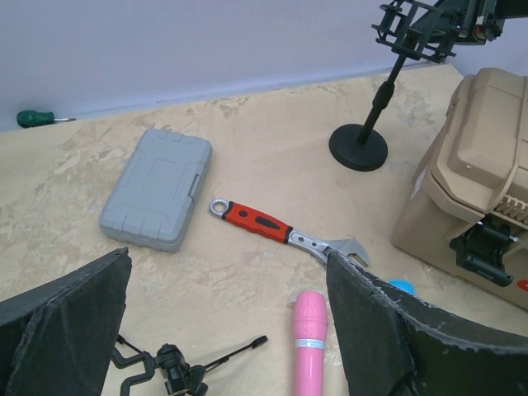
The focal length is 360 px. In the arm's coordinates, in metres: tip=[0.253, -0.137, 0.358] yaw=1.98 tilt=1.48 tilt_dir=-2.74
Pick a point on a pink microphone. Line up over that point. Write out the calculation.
Pink microphone: pixel (308, 311)
Spot straight below the gripper: (220, 391)
Error right in the picture: about 0.107 m
Error up in the picture: about 0.084 m
Picture right, in the arm's axes = (cos(yaw), sin(yaw)) = (cos(1.98), sin(1.98)) = (-0.398, 0.917)
Picture up, in the arm's axes = (-sin(yaw), cos(yaw)) = (-0.917, -0.398)
Move = error right * picture right + error up * picture up = 0.107 * (-0.398, 0.917) + 0.084 * (-0.917, -0.398) = (-0.120, 0.065) m
Target = tip + move = (0.253, -0.137) + (-0.120, 0.065) = (0.133, -0.072) m
Length of the move = sqrt((-0.120)^2 + 0.065^2) = 0.136 m
Lined up before moving (within 0.02 m)? 0.136 >= 0.02, so no
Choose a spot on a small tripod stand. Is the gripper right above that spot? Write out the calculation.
Small tripod stand: pixel (182, 375)
Spot straight below the gripper: (220, 391)
Error right in the picture: about -0.029 m
Error up in the picture: about -0.017 m (measured parallel to the ground, though from here the point appears above the landing spot)
Picture right, in the arm's axes = (cos(yaw), sin(yaw)) = (cos(1.98), sin(1.98)) = (-0.398, 0.917)
Picture up, in the arm's axes = (-sin(yaw), cos(yaw)) = (-0.917, -0.398)
Move = error right * picture right + error up * picture up = -0.029 * (-0.398, 0.917) + (-0.017) * (-0.917, -0.398) = (0.027, -0.020) m
Target = tip + move = (0.253, -0.137) + (0.027, -0.020) = (0.280, -0.157) m
Length of the move = sqrt(0.027^2 + (-0.020)^2) = 0.034 m
Lined up (within 0.02 m)? 0.034 >= 0.02, so no
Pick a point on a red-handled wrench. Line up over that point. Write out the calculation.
Red-handled wrench: pixel (253, 220)
Spot straight below the gripper: (220, 391)
Error right in the picture: about 0.042 m
Error up in the picture: about 0.230 m
Picture right, in the arm's axes = (cos(yaw), sin(yaw)) = (cos(1.98), sin(1.98)) = (-0.398, 0.917)
Picture up, in the arm's axes = (-sin(yaw), cos(yaw)) = (-0.917, -0.398)
Move = error right * picture right + error up * picture up = 0.042 * (-0.398, 0.917) + 0.230 * (-0.917, -0.398) = (-0.228, -0.053) m
Target = tip + move = (0.253, -0.137) + (-0.228, -0.053) = (0.025, -0.190) m
Length of the move = sqrt((-0.228)^2 + (-0.053)^2) = 0.234 m
Lined up before moving (within 0.02 m)? 0.234 >= 0.02, so no
